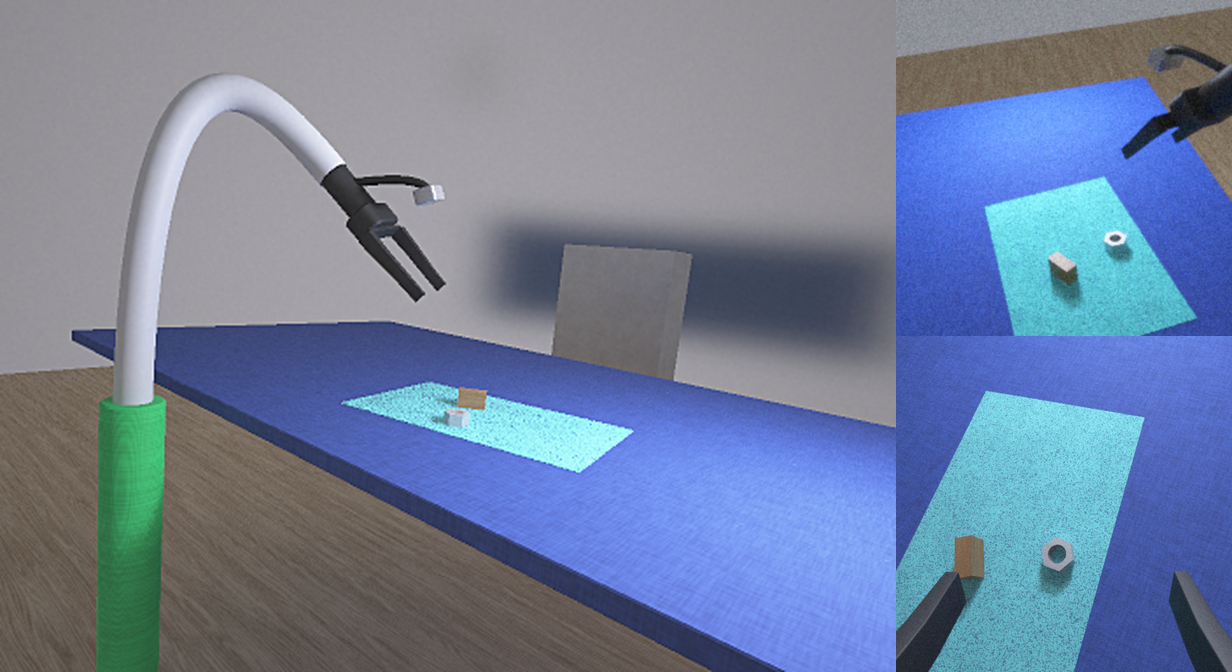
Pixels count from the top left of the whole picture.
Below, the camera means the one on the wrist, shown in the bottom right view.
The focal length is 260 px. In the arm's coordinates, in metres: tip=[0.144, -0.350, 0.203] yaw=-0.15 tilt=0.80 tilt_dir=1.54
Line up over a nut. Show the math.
Nut: at (1049, 552)
Spot straight below the gripper: (1100, 593)
Offset right in the image ~ -0.064 m
Offset up in the image ~ 0.052 m
Image right, in the arm's axes = (cos(yaw), sin(yaw)) = (cos(-0.15), sin(-0.15)) = (0.989, -0.149)
Image up, in the arm's axes = (-sin(yaw), cos(yaw)) = (0.149, 0.989)
Move = offset right * image right + offset up * image up = -0.064 * (0.989, -0.149) + 0.052 * (0.149, 0.989) = (-0.056, 0.061) m
Goal = tip + move = (0.144, -0.350) + (-0.056, 0.061) = (0.088, -0.289) m
Length of the move = sqrt((-0.056)**2 + 0.061**2) = 0.083 m
Already lined up (within 0.02 m)? 0.083 >= 0.02, so no
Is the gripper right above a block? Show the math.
Block: at (969, 557)
Spot straight below the gripper: (1100, 593)
Offset right in the image ~ -0.165 m
Offset up in the image ~ 0.046 m
Image right, in the arm's axes = (cos(yaw), sin(yaw)) = (cos(-0.15), sin(-0.15)) = (0.989, -0.149)
Image up, in the arm's axes = (-sin(yaw), cos(yaw)) = (0.149, 0.989)
Move = offset right * image right + offset up * image up = -0.165 * (0.989, -0.149) + 0.046 * (0.149, 0.989) = (-0.156, 0.070) m
Goal = tip + move = (0.144, -0.350) + (-0.156, 0.070) = (-0.012, -0.280) m
Length of the move = sqrt((-0.156)**2 + 0.070**2) = 0.171 m
Lined up (within 0.02 m)? 0.171 >= 0.02, so no
